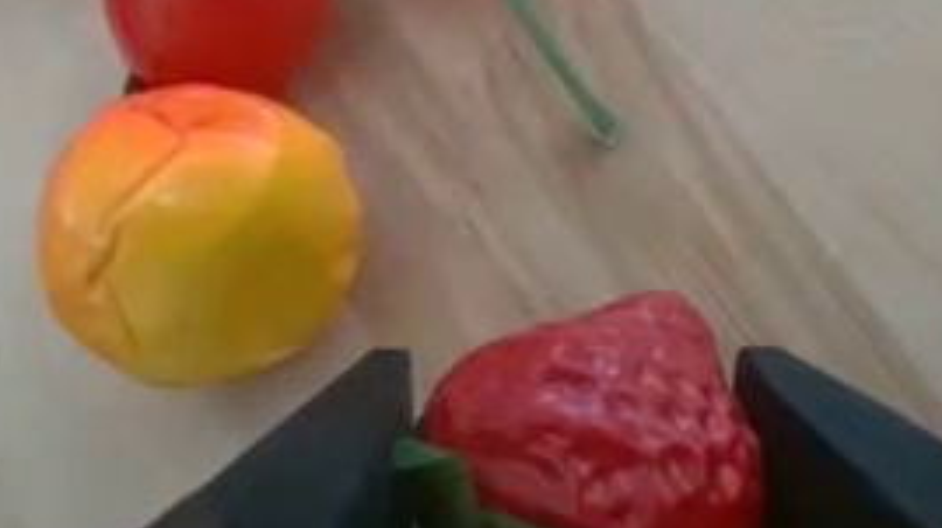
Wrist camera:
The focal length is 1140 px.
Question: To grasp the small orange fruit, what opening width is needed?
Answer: around 3.0 cm

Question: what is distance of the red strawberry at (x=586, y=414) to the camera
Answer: around 9.1 cm

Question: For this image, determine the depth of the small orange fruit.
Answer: around 10.2 cm

